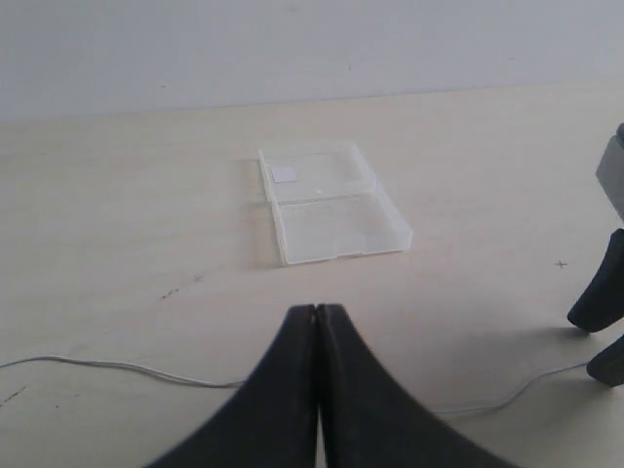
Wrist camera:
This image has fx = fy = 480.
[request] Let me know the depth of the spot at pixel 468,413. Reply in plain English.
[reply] Approximately 28.9 cm.
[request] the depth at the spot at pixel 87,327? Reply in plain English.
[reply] Maybe 34.3 cm.
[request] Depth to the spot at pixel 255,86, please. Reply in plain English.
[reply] Looks like 65.5 cm.
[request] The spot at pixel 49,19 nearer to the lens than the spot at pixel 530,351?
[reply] no
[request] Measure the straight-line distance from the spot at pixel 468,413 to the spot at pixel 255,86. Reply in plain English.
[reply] About 49.7 cm apart.
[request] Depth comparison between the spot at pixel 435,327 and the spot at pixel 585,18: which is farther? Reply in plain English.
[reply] Looks like the spot at pixel 585,18.
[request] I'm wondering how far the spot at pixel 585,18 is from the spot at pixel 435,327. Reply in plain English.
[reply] It comes to 57.6 cm.
